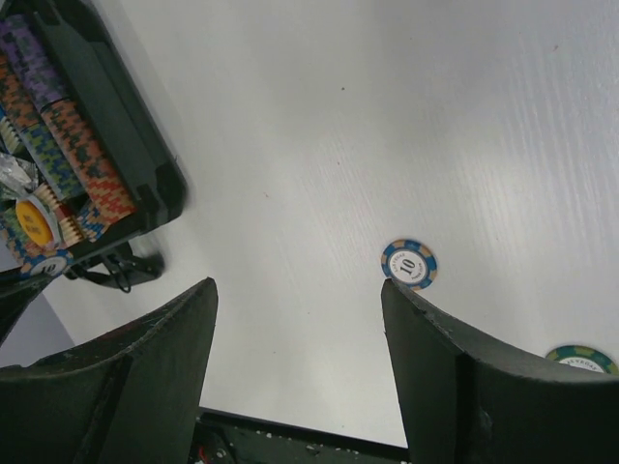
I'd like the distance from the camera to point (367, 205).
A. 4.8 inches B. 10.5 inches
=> B.
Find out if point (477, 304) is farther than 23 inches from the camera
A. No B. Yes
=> A.
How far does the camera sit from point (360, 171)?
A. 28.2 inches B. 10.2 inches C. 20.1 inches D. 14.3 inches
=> B.
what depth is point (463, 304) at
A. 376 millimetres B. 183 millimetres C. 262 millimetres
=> C.
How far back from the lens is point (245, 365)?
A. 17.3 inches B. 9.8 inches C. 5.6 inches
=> A.
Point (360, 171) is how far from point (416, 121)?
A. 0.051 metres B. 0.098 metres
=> A.
